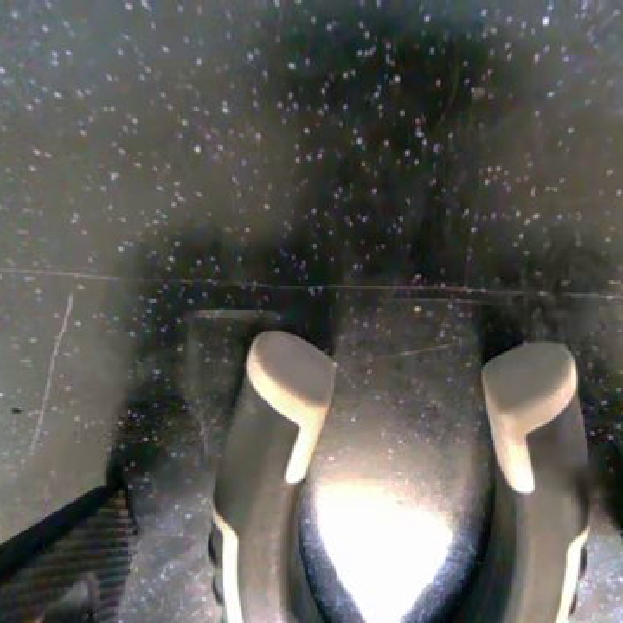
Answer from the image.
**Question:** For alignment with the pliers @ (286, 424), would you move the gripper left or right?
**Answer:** left

